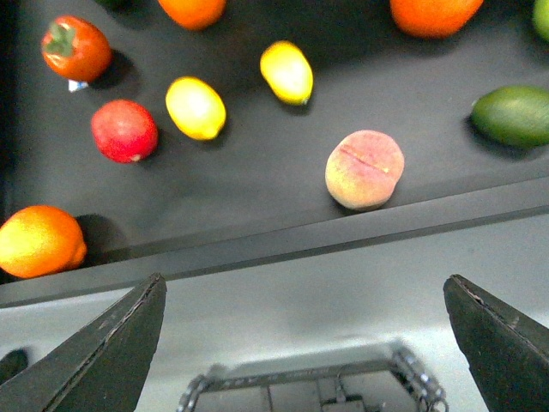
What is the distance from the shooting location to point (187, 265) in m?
0.38

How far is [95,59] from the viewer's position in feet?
1.59

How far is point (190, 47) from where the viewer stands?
0.49 metres

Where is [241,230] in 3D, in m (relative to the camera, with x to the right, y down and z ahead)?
(-0.041, 0.025, 0.430)

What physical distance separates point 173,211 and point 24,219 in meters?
0.18

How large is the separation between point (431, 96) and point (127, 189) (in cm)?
41.1

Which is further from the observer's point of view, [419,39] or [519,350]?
[419,39]

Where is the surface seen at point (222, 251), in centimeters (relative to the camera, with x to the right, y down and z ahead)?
(-5.5, 4.4, 36.6)

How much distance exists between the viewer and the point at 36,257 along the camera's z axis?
16.11 inches

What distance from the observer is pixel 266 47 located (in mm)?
456

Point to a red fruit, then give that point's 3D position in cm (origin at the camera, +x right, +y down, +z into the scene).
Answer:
(124, 130), at (-18.1, -9.6, 41.2)

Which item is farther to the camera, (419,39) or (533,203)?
(419,39)

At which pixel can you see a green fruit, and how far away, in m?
(515,116), 0.330 m

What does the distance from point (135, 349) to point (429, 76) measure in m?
0.42

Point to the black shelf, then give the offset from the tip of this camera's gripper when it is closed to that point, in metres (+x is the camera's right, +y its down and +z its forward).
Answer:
[257,197], offset (-0.029, -0.038, 0.329)

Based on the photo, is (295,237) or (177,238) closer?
(295,237)

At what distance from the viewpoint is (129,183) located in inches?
18.88

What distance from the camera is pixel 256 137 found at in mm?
442

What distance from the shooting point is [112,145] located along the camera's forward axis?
416 millimetres

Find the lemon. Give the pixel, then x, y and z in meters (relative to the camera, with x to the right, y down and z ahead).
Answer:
(287, 73), at (0.016, -0.161, 0.400)

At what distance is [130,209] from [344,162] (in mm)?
303

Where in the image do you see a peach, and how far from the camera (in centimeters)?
(364, 169), 34.1 centimeters

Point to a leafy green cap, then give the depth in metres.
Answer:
[61, 41], 0.467 metres
